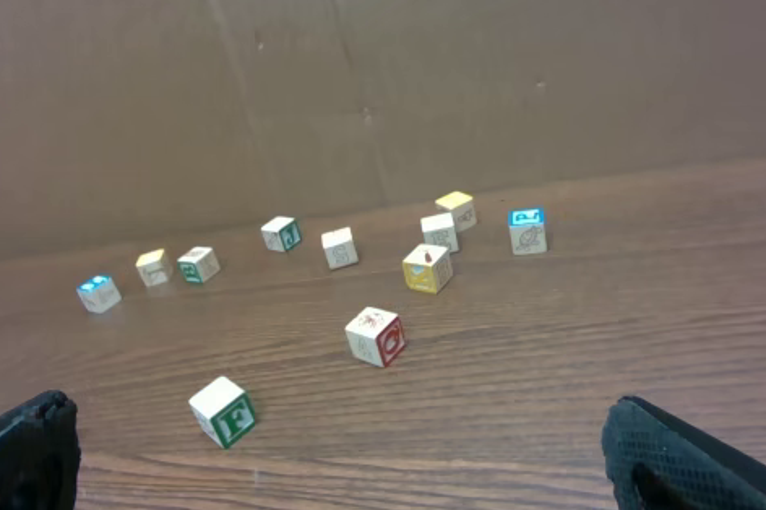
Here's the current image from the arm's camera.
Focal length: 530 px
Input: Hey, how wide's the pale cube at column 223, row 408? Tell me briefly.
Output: Measured across, the pale cube at column 223, row 408 comes to 3.5 cm.
